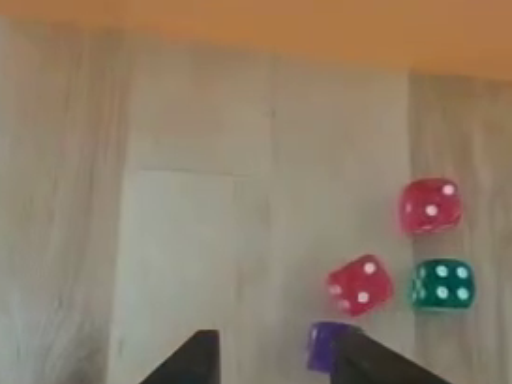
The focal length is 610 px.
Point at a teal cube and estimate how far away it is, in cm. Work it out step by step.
Location: (441, 281)
Edges: (411, 284), (475, 284)
Apparent size = 475 - 411 = 64 px
Actual size ~ 1.7 cm
Distance = focal length * actual size / apparent size = 610 * 1.7 / 64 = 16.2 cm
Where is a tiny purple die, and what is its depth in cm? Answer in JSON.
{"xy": [317, 343], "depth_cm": 16.6}
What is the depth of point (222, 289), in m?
0.175
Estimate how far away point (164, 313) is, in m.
0.172
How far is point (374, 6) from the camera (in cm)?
16.1
